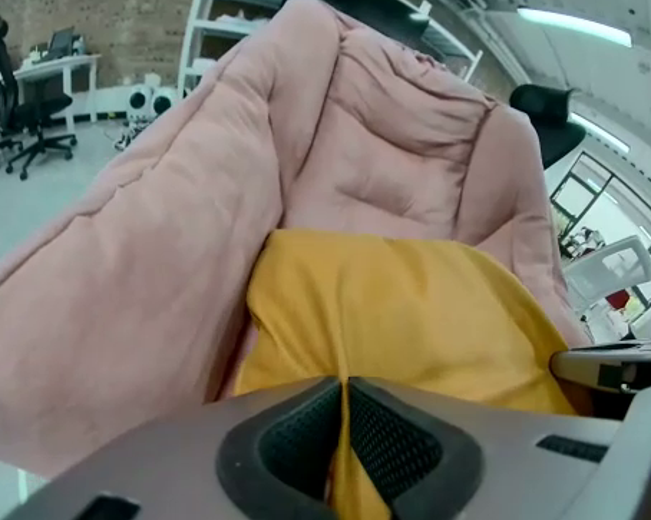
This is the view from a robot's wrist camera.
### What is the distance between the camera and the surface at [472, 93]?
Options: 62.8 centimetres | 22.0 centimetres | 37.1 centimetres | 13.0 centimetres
37.1 centimetres

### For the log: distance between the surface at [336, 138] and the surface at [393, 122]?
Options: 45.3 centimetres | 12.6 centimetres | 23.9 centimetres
12.6 centimetres

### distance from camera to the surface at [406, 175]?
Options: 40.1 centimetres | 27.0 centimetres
40.1 centimetres

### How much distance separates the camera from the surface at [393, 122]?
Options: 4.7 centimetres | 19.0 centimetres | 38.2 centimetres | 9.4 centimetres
38.2 centimetres

